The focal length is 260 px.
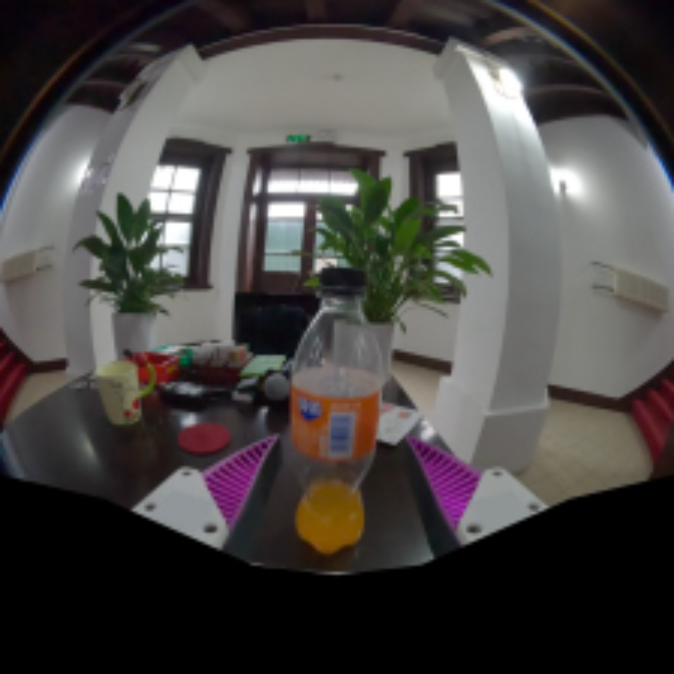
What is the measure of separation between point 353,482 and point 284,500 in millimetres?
141

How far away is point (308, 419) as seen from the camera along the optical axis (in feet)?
0.492

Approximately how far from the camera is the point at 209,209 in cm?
306.2

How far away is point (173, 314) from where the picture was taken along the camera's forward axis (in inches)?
116.72

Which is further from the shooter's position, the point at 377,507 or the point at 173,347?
the point at 173,347

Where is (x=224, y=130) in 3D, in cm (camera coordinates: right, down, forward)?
(-173.2, -309.5, 272.8)

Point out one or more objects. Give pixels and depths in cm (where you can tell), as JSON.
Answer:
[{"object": "cup", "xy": [121, 395], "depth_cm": 31.0}, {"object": "bottle", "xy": [335, 407], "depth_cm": 14.7}, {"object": "desk", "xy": [76, 437]}]

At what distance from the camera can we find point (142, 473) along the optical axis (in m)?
0.227

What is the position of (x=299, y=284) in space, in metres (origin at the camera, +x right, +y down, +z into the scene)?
(-0.578, -0.752, 3.789)

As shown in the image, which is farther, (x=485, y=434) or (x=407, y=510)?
(x=485, y=434)

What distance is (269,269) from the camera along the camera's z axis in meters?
3.734

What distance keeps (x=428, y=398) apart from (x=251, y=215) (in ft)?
10.485

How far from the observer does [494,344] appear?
1.020 m

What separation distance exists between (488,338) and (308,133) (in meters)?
3.684

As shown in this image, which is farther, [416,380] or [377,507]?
[416,380]

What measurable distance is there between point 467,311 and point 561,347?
189.4 centimetres

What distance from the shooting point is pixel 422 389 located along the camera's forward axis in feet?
8.419

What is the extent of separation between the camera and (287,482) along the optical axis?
0.283 m
